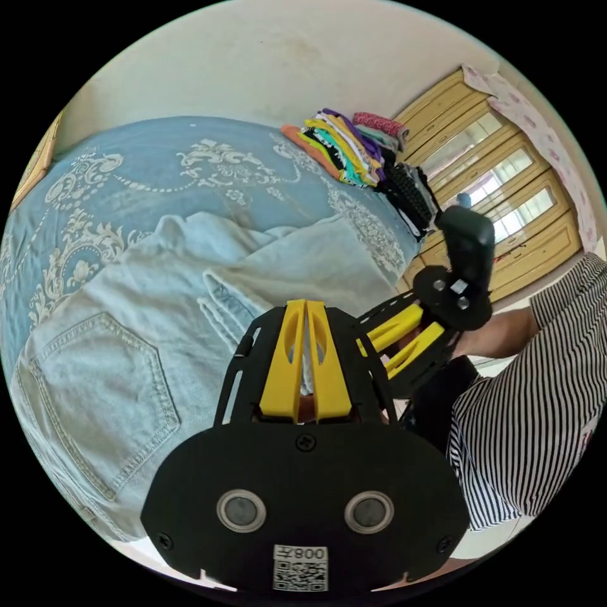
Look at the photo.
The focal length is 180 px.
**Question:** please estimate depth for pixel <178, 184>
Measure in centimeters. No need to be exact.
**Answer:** 30

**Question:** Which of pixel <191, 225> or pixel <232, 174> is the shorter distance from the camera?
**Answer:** pixel <191, 225>

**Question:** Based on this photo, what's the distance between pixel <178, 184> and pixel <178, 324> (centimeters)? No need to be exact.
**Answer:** 37

